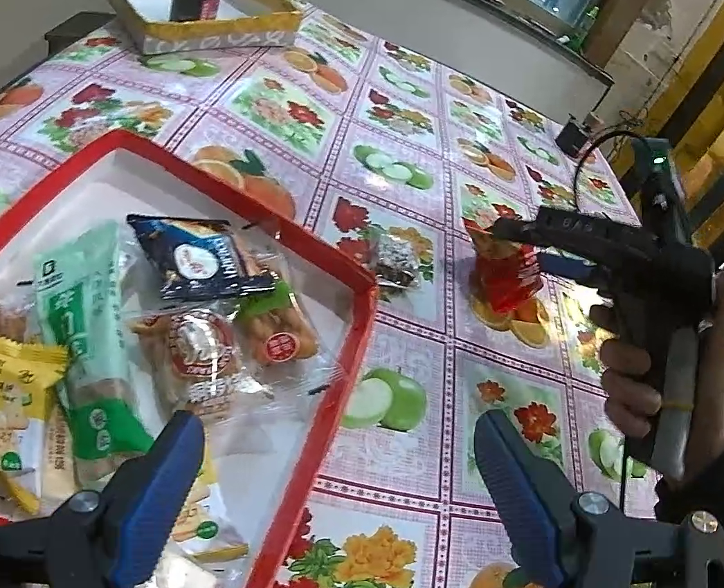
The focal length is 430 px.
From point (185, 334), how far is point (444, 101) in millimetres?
550

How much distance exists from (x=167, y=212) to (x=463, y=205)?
0.284 m

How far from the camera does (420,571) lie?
0.190 meters

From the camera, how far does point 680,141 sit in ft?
3.716

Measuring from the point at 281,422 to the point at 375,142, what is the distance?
31.8 centimetres

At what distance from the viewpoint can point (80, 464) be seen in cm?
12.8

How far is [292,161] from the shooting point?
342mm

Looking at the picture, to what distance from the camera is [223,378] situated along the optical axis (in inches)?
6.74

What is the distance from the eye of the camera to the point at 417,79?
0.601m

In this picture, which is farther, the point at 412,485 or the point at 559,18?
the point at 559,18

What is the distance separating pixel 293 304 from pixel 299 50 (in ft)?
1.219

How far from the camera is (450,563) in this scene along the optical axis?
19.8 cm

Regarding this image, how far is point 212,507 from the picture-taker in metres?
0.156

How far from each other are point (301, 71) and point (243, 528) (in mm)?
436

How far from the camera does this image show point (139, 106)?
0.907 ft

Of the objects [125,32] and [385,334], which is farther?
[125,32]

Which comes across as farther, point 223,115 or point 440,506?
point 223,115

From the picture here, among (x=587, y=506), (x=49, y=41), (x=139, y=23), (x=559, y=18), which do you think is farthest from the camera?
(x=559, y=18)

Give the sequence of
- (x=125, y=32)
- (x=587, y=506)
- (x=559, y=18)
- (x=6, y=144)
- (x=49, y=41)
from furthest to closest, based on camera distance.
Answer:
(x=559, y=18)
(x=49, y=41)
(x=125, y=32)
(x=6, y=144)
(x=587, y=506)

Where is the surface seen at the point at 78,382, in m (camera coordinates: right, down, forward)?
(-0.112, 0.035, 0.139)

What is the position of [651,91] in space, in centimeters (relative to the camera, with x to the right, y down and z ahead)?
(111.3, -77.4, 120.8)

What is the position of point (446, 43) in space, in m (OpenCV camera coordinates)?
(0.284, -0.819, 1.201)

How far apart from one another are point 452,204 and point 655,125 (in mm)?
1441
